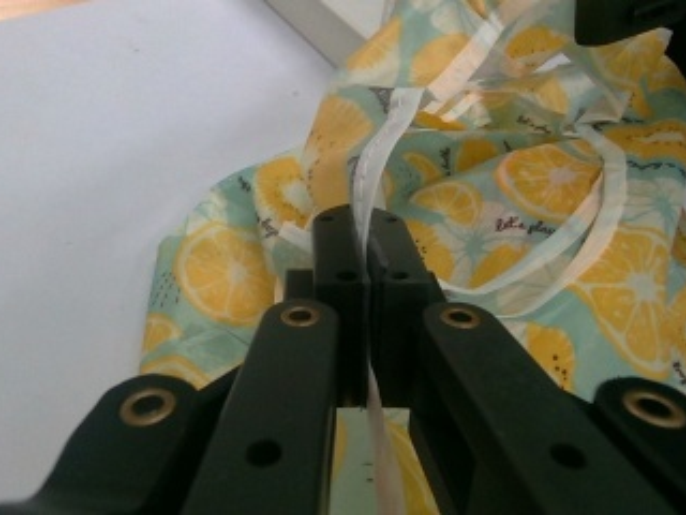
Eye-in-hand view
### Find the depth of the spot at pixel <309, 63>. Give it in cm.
31.8 centimetres.

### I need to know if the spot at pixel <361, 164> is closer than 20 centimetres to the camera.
Yes.

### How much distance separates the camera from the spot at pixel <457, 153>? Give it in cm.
22.3 centimetres.

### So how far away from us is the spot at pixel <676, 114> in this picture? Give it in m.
0.223 metres.

